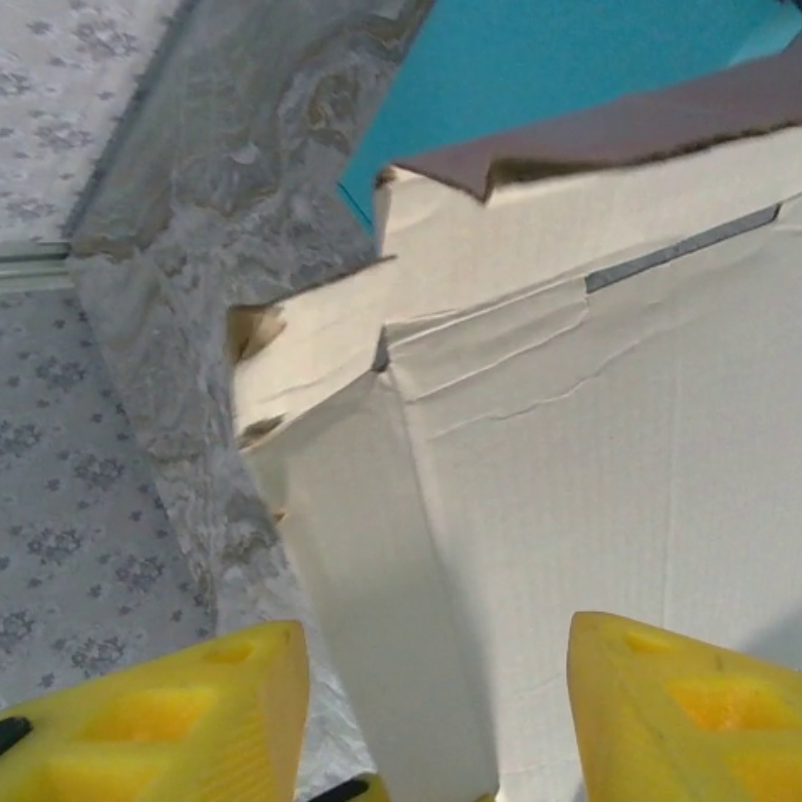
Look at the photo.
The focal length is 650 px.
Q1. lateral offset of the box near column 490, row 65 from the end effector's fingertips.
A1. 2.7 centimeters to the right.

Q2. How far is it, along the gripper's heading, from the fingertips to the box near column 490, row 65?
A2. 26.5 centimeters.

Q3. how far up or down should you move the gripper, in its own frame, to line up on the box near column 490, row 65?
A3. 8.4 centimeters up.

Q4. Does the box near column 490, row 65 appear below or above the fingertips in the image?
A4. Above.

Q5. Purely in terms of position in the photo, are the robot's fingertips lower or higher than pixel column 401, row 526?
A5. Lower.

